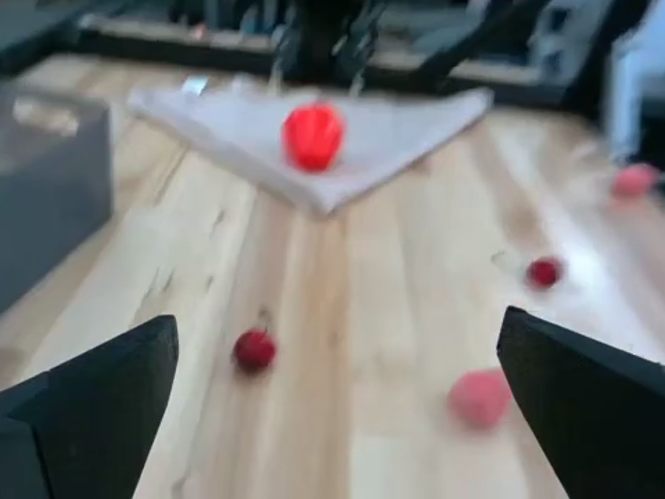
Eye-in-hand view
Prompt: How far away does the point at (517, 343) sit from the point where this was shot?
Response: It's 10.2 centimeters away.

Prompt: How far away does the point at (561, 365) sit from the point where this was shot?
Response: It's 8.8 centimeters away.

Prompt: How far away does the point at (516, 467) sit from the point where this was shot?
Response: It's 23.2 centimeters away.

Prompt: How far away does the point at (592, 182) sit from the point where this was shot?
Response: It's 49.9 centimeters away.

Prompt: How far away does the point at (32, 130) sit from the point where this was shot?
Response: It's 32.8 centimeters away.

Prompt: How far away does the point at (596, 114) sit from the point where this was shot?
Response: It's 62.9 centimeters away.

